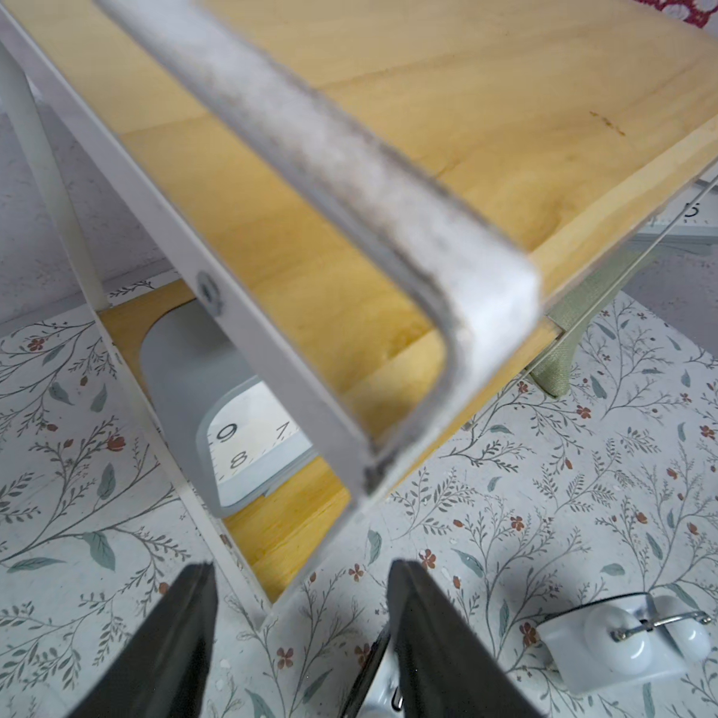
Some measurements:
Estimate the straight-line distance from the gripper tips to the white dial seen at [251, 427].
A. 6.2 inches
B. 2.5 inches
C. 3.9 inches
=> B. 2.5 inches
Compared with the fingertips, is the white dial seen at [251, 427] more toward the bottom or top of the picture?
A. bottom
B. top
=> B. top
